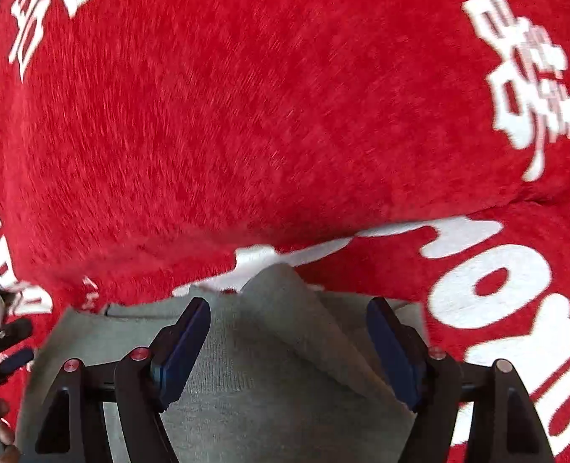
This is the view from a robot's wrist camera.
> Which of the spot at x=117, y=136 or the point at x=504, y=204 is the shorter distance from the camera?
The spot at x=117, y=136.
> Looking at this photo, is the spot at x=209, y=240 or the spot at x=206, y=43 farther from where the picture was taken?
The spot at x=209, y=240.
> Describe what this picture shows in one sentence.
A dark two-fingered gripper is over a rumpled grey-green cloth lying on a fuzzy red fabric with white lettering or patterns.
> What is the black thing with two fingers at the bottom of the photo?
A robot gripper
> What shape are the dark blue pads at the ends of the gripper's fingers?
Elongated with rounded ends
> How far is the spot at x=477, y=201 from me, looking through this camera?
7.7 inches.
